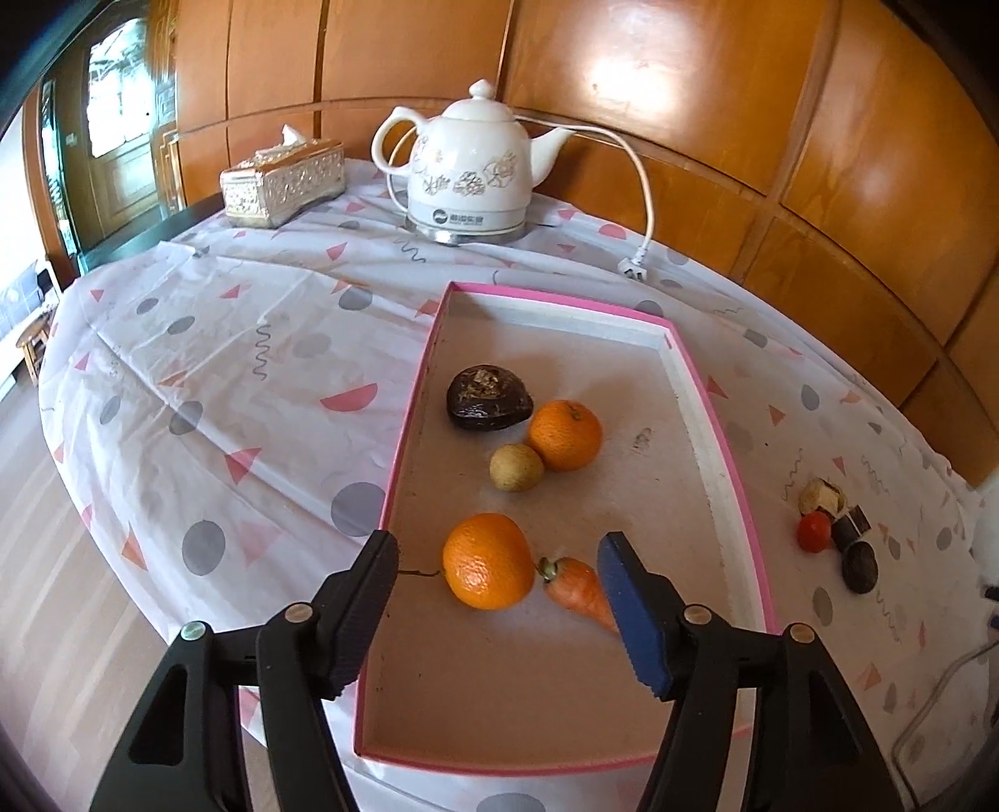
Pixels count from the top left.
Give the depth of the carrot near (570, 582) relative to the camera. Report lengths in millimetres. 154 mm
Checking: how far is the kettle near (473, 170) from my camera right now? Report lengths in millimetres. 326 mm
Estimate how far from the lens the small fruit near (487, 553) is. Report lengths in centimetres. 14.0 cm
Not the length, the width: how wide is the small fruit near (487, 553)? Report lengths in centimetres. 3.5 cm
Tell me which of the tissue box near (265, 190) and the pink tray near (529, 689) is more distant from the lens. the tissue box
